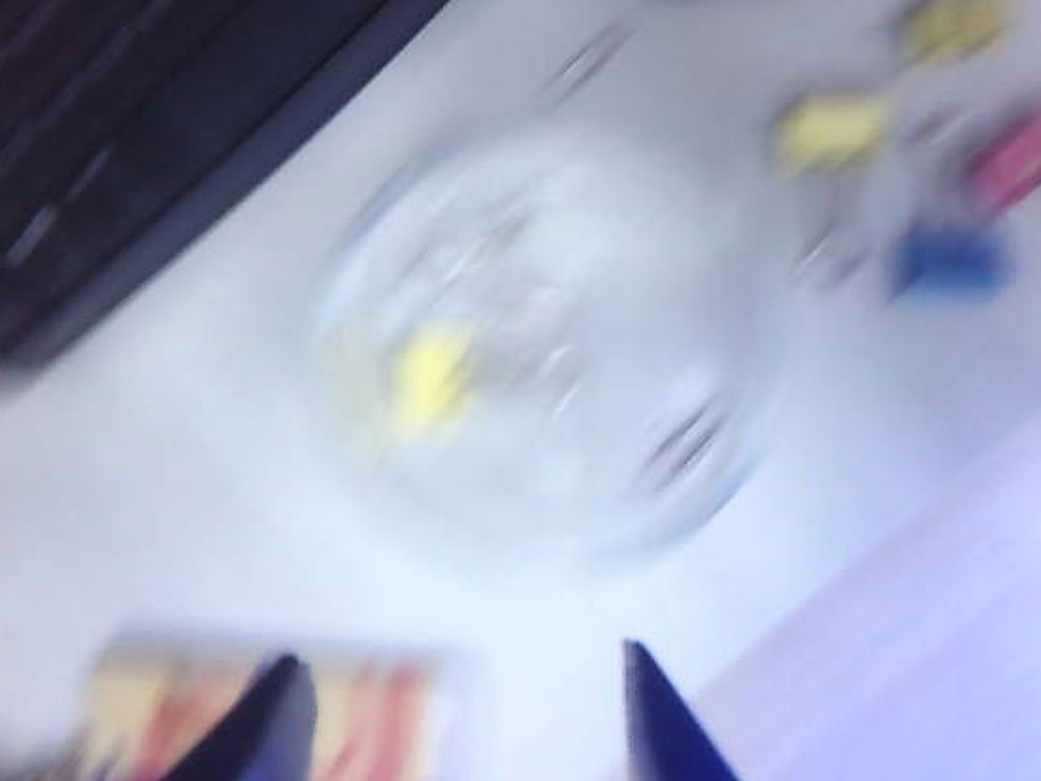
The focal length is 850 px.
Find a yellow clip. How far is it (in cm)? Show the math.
Location: (828, 131)
Opposite edges: (777, 135), (886, 130)
Apparent size = √((886 - 777)² + (135 - 130)²) = 109 px
True size ≈ 2.9 cm
Distance = focal length × true size / apparent size = 850 × 2.9 / 109 = 22.6 cm
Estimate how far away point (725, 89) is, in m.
0.239
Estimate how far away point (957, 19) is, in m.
0.231
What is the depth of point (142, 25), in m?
0.226
